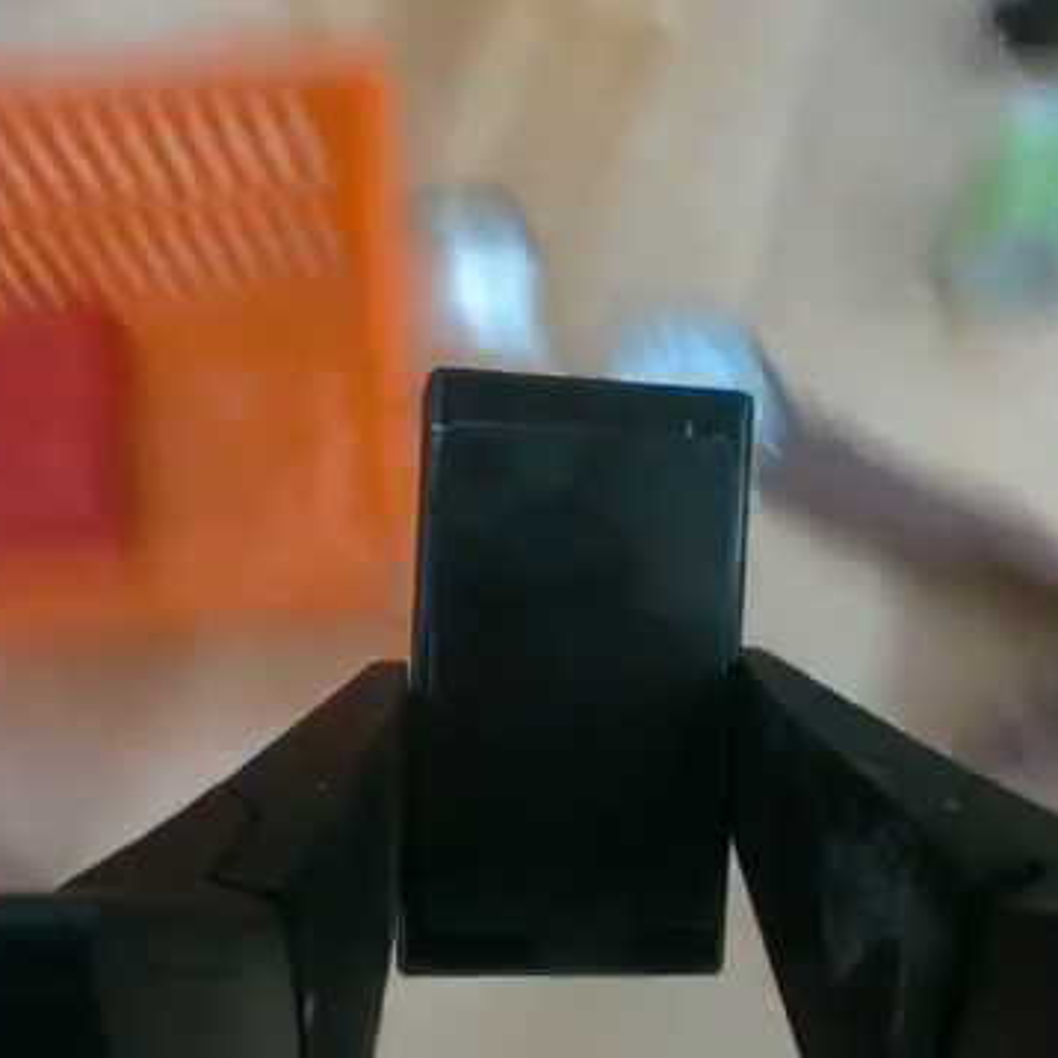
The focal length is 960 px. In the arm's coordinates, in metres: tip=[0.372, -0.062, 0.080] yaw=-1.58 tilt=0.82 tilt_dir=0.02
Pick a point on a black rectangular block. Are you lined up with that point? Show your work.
Black rectangular block: pixel (574, 675)
Spot straight below the gripper: (573, 702)
Gap right in the picture ≈ 0.000 m
Gap up in the picture ≈ -0.001 m
Picture right, in the arm's axes = (cos(yaw), sin(yaw)) = (cos(-1.58), sin(-1.58)) = (-0.009, -1.000)
Picture up, in the arm's axes = (-sin(yaw), cos(yaw)) = (1.000, -0.009)
Move = gap right × picture right + gap up × picture up = 0.000 × (-0.009, -1.000) + (-0.001) × (1.000, -0.009) = (-0.001, 0.000) m
New position = tip + move = (0.372, -0.062) + (-0.001, 0.000) = (0.371, -0.062) m
Length of the move = √((-0.001)² + 0.000²) = 0.001 m
Lined up (within 0.02 m)? 0.001 < 0.02, so yes
